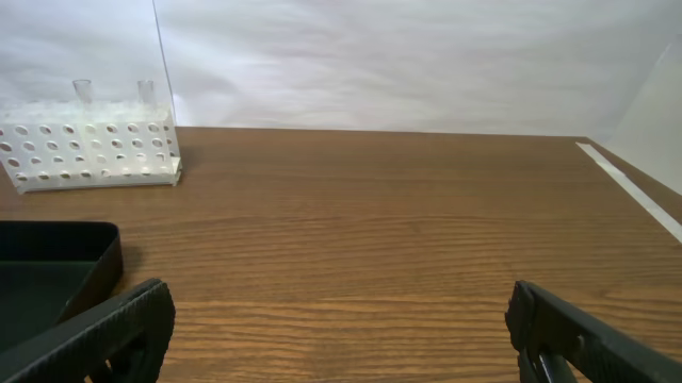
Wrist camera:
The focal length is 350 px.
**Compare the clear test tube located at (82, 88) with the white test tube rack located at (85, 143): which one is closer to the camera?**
The white test tube rack

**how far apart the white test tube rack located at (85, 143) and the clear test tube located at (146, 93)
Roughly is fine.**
Around 19cm

